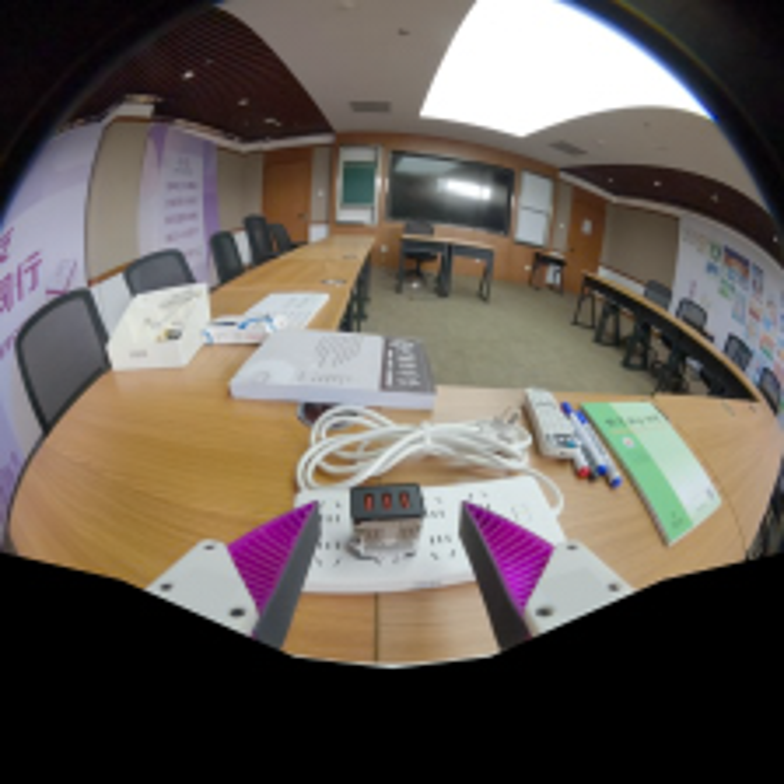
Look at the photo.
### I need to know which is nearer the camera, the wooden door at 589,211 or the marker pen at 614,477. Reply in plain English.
The marker pen is the nearer one.

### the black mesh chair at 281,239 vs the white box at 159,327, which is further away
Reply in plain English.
The black mesh chair is deeper.

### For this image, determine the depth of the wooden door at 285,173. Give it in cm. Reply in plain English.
It's about 423.4 cm away.

